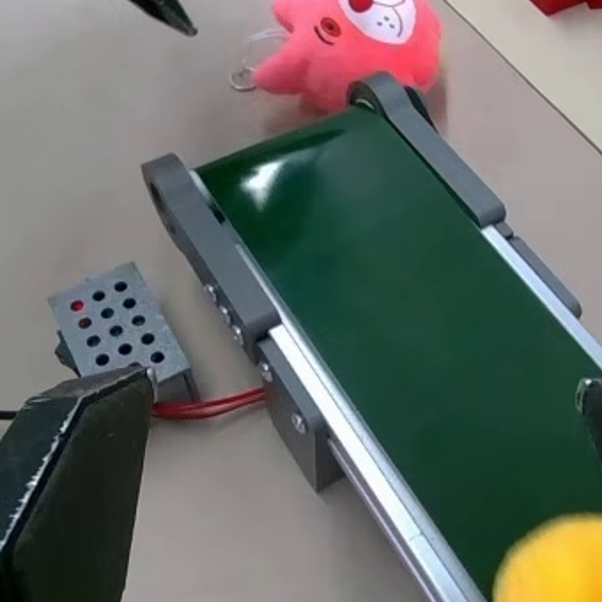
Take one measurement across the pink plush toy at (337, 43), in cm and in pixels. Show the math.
Actual span: about 9.0 cm
Opposite edges: (265, 61), (437, 19)
Span in pixels = sqrt((437 - 265)^2 + (61 - 19)^2) = 177 px
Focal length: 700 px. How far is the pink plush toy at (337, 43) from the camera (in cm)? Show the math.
Distance = focal length * actual span / span in pixels = 700 * 9.0 / 177 = 35.6 cm
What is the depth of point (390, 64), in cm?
33.4
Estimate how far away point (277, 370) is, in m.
0.231
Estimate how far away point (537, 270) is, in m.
0.252
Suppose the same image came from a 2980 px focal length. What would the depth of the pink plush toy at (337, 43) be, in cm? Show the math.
Distance = focal length * actual span / span in pixels = 2980 * 9.0 / 177 = 151.5 cm
